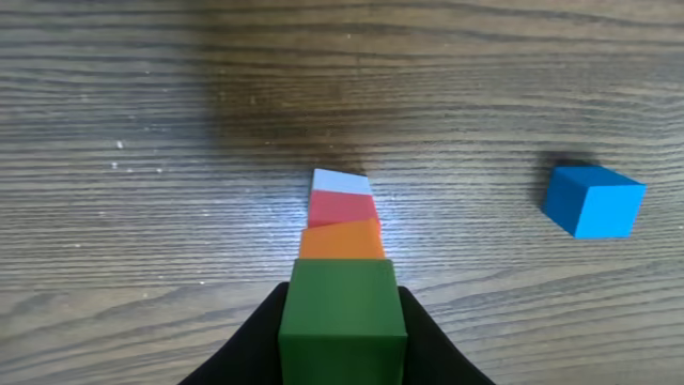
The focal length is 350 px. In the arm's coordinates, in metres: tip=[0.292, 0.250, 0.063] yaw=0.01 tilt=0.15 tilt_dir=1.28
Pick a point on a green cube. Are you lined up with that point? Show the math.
Green cube: pixel (342, 327)
Going straight down, the gripper lands at: (341, 303)
Error right in the image ≈ -0.001 m
Error up in the image ≈ 0.012 m (measured parallel to the ground, though from here the point appears below the landing spot)
Image right, in the arm's axes = (cos(yaw), sin(yaw)) = (cos(0.01), sin(0.01)) = (1.000, 0.010)
Image up, in the arm's axes = (-sin(yaw), cos(yaw)) = (-0.010, 1.000)
Move = error right × image right + error up × image up = -0.001 × (1.000, 0.010) + 0.012 × (-0.010, 1.000) = (-0.001, 0.012) m
New position = tip + move = (0.292, 0.250) + (-0.001, 0.012) = (0.291, 0.262) m
Distance to move = √((-0.001)² + 0.012²) = 0.012 m
Lined up (within 0.02 m)? 0.012 < 0.02, so yes
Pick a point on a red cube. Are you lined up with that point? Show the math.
Red cube: pixel (341, 209)
Going straight down, the gripper lands at: (341, 303)
Error right in the image ≈ 0.000 m
Error up in the image ≈ 0.014 m
Image right, in the arm's axes = (cos(yaw), sin(yaw)) = (cos(0.01), sin(0.01)) = (1.000, 0.010)
Image up, in the arm's axes = (-sin(yaw), cos(yaw)) = (-0.010, 1.000)
Move = error right × image right + error up × image up = 0.000 × (1.000, 0.010) + 0.014 × (-0.010, 1.000) = (0.000, 0.014) m
New position = tip + move = (0.292, 0.250) + (0.000, 0.014) = (0.292, 0.264) m
Distance to move = √(0.000² + 0.014²) = 0.014 m
Lined up (within 0.02 m)? 0.014 < 0.02, so yes
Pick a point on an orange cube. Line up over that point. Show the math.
Orange cube: pixel (341, 241)
Going straight down, the gripper lands at: (341, 303)
Error right in the image ≈ 0.000 m
Error up in the image ≈ 0.011 m
Image right, in the arm's axes = (cos(yaw), sin(yaw)) = (cos(0.01), sin(0.01)) = (1.000, 0.010)
Image up, in the arm's axes = (-sin(yaw), cos(yaw)) = (-0.010, 1.000)
Move = error right × image right + error up × image up = 0.000 × (1.000, 0.010) + 0.011 × (-0.010, 1.000) = (0.000, 0.011) m
New position = tip + move = (0.292, 0.250) + (0.000, 0.011) = (0.292, 0.261) m
Distance to move = √(0.000² + 0.011²) = 0.011 m
Lined up to begin with (within 0.02 m)? 0.011 < 0.02, so yes
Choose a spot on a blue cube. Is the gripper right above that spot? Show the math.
Blue cube: pixel (593, 200)
Going straight down, the gripper lands at: (341, 303)
Error right in the image ≈ 0.111 m
Error up in the image ≈ 0.011 m
Image right, in the arm's axes = (cos(yaw), sin(yaw)) = (cos(0.01), sin(0.01)) = (1.000, 0.010)
Image up, in the arm's axes = (-sin(yaw), cos(yaw)) = (-0.010, 1.000)
Move = error right × image right + error up × image up = 0.111 × (1.000, 0.010) + 0.011 × (-0.010, 1.000) = (0.111, 0.012) m
New position = tip + move = (0.292, 0.250) + (0.111, 0.012) = (0.403, 0.262) m
Distance to move = √(0.111² + 0.012²) = 0.112 m
Lined up (within 0.02 m)? 0.112 ≥ 0.02, so no
